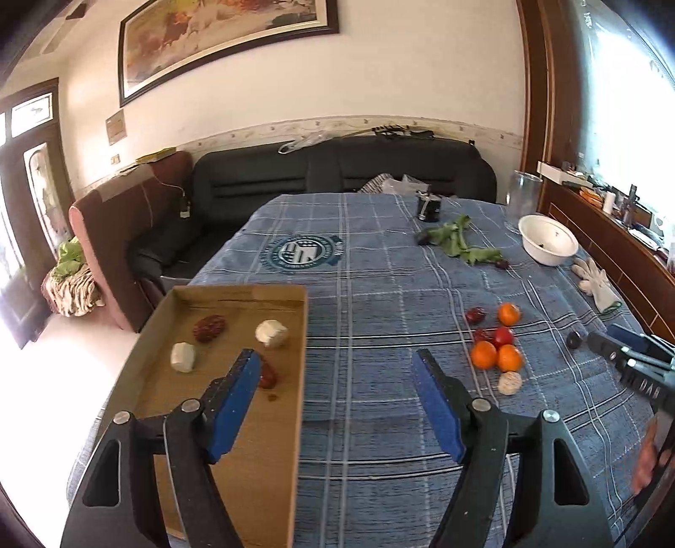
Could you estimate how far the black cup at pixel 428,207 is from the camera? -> About 0.548 m.
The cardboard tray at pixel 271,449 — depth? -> About 0.194 m.
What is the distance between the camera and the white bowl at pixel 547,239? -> About 0.443 m.
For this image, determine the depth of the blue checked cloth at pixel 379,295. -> About 0.370 m.
